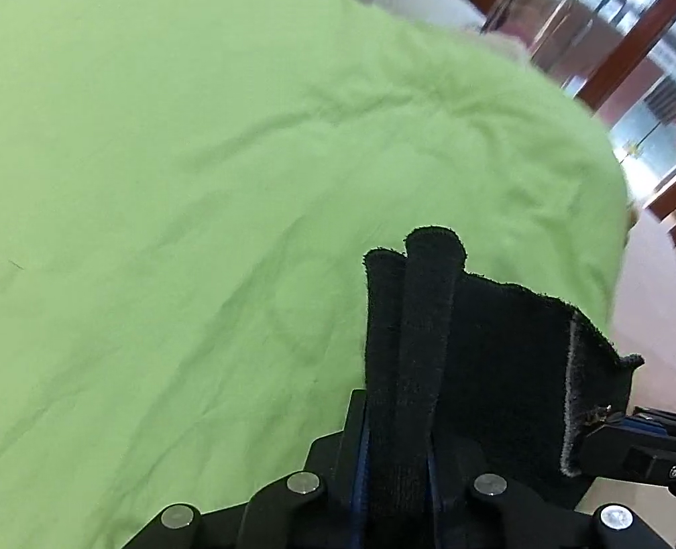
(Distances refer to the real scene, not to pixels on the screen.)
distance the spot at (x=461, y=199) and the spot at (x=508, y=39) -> ~119 cm
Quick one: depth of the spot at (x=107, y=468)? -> Depth: 11 cm.
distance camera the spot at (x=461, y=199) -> I'd estimate 24 cm.
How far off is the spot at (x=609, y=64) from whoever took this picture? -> 139 cm from the camera.
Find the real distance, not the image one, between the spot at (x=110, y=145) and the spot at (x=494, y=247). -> It's about 22 cm.
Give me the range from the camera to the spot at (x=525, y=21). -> Close to 158 cm.
